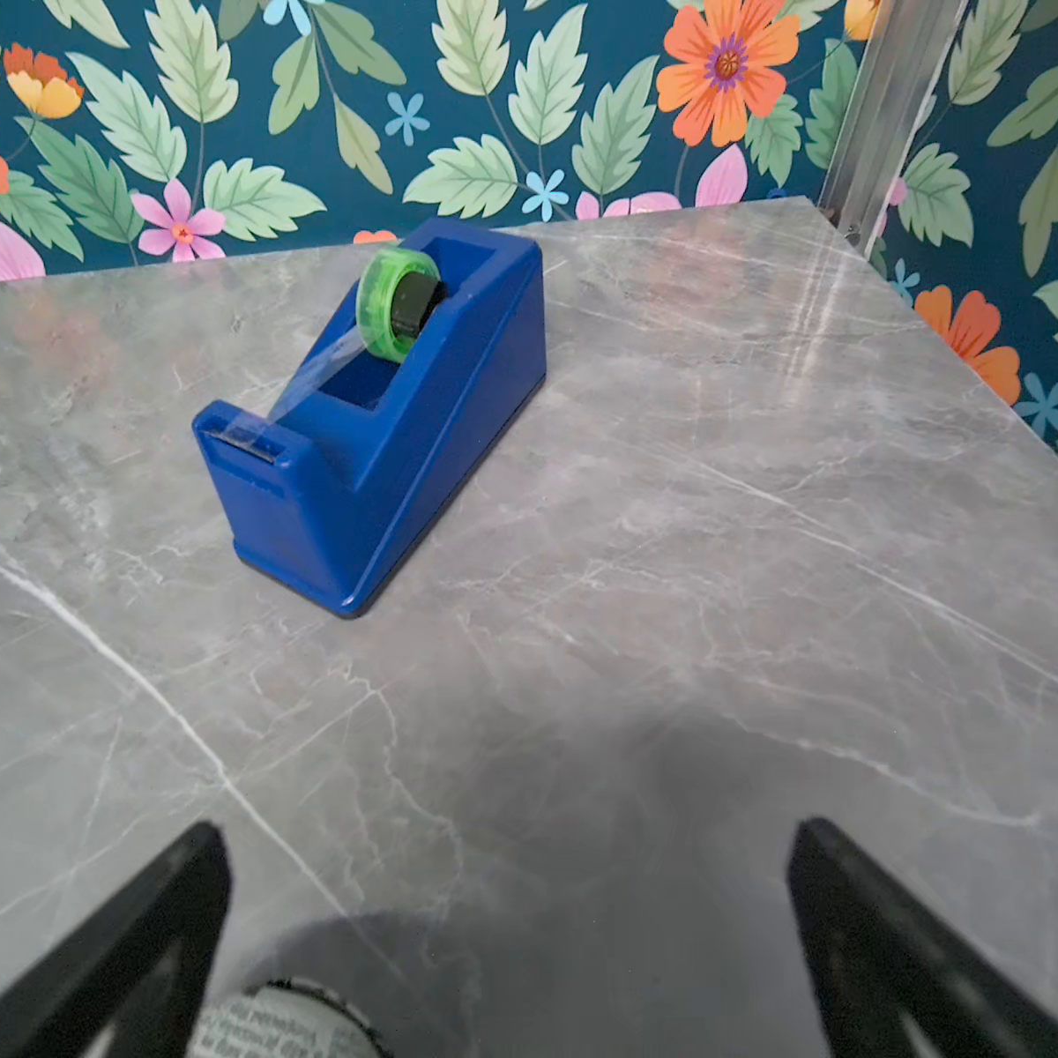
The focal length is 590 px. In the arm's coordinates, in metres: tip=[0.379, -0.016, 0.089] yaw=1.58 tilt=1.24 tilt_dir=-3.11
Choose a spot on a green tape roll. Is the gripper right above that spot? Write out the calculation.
Green tape roll: pixel (398, 262)
Going straight down, the gripper lands at: (516, 959)
Error right in the picture ≈ -0.036 m
Error up in the picture ≈ 0.183 m
Picture right, in the arm's axes = (cos(yaw), sin(yaw)) = (cos(1.58), sin(1.58)) = (-0.009, 1.000)
Picture up, in the arm's axes = (-sin(yaw), cos(yaw)) = (-1.000, -0.009)
Move = error right × picture right + error up × picture up = -0.036 × (-0.009, 1.000) + 0.183 × (-1.000, -0.009) = (-0.183, -0.038) m
New position = tip + move = (0.379, -0.016) + (-0.183, -0.038) = (0.196, -0.054) m
Distance to move = √((-0.183)² + (-0.038)²) = 0.187 m
Lined up (within 0.02 m)? 0.187 ≥ 0.02, so no
